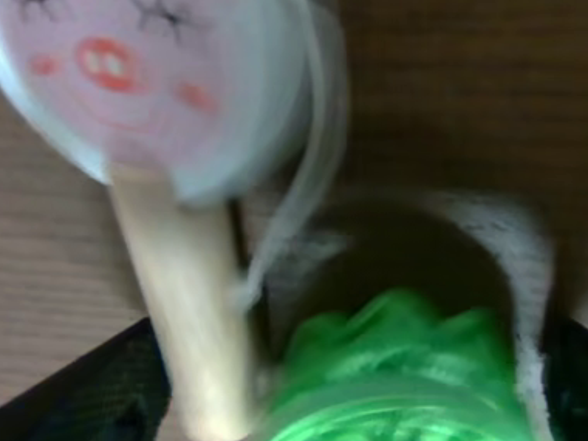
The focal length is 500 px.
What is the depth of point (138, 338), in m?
0.084
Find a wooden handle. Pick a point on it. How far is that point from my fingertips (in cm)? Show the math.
Where the fingertips would meet: at (345, 346), depth ≈ 9.5 cm
Wooden handle: at (180, 239), depth ≈ 8.5 cm
Forward = object depth - fingertip depth = 8.5 - 9.5 = -1.0 cm
Right of the fingertips ≈ -2.8 cm
Down from the fingertips ≈ -2.2 cm
Straight-line distance = √(forward² + right² + down²) = √((-1.0)² + (-2.8)² + (-2.2)²) = 3.7 cm
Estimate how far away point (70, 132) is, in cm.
7.9
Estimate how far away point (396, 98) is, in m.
0.078
